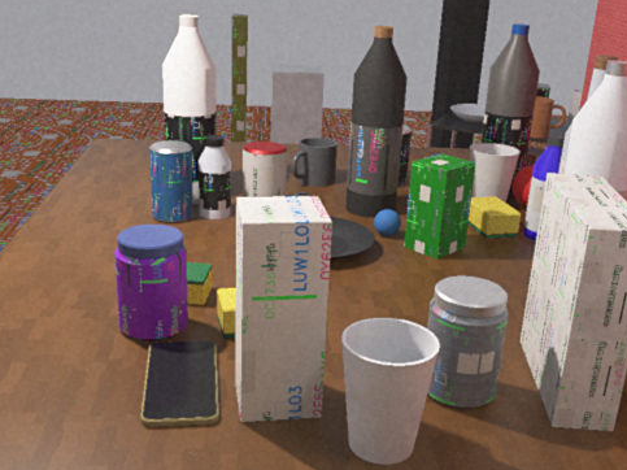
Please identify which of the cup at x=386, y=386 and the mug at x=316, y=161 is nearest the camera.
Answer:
Looks like the cup.
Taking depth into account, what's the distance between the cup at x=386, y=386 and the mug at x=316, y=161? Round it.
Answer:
My estimate is 0.8 m.
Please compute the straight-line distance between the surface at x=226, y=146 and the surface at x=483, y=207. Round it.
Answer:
It's about 0.7 m.
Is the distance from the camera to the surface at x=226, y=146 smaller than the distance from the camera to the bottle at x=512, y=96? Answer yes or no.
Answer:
no
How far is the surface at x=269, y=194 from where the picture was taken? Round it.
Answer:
The surface at x=269, y=194 sits about 1.3 m away.
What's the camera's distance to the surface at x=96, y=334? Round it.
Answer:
Approximately 0.9 m.
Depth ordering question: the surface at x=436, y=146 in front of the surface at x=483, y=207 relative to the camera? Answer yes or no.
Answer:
no
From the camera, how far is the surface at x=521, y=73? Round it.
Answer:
1.4 m, roughly.
